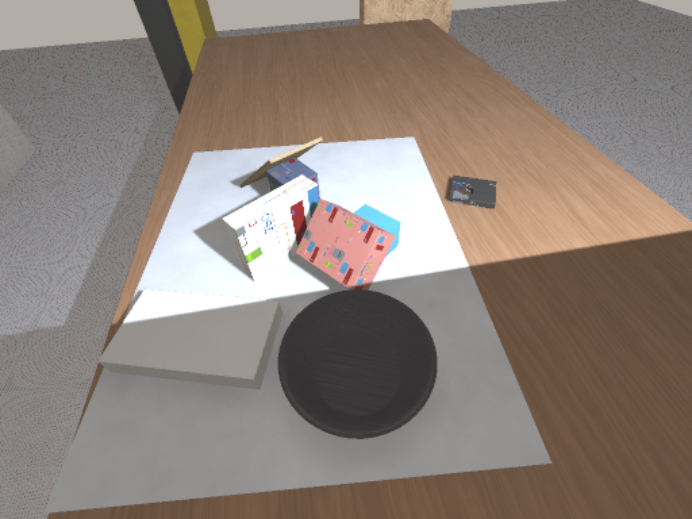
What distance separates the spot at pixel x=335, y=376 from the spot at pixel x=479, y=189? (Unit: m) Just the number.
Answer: 0.36
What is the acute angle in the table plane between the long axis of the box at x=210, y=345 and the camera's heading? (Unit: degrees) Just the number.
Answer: 81
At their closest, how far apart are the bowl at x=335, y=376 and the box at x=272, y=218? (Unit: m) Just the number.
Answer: 0.10
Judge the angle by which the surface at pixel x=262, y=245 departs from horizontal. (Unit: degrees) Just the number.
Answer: 90
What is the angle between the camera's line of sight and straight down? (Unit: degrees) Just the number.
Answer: 42
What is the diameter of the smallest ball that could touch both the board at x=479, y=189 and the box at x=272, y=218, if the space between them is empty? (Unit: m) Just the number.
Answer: 0.20
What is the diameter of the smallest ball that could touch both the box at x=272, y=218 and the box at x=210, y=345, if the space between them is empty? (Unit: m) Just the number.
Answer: 0.04
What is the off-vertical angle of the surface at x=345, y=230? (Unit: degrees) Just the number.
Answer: 44
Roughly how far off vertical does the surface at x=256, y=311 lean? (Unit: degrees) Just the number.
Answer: 90
